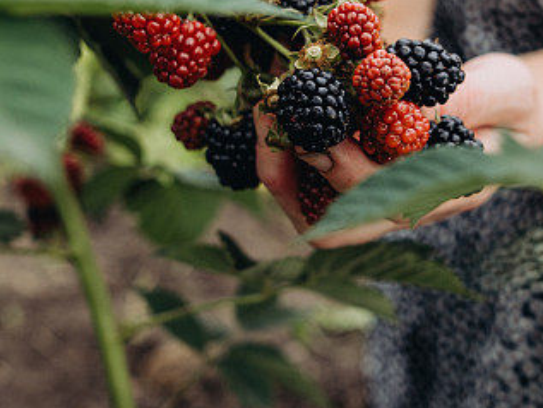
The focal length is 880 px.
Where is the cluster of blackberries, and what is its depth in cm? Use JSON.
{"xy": [305, 57], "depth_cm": 24.4}
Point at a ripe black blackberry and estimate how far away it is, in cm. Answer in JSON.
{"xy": [314, 110], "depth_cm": 24.2}
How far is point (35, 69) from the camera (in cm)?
15.0
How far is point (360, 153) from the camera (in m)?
0.27
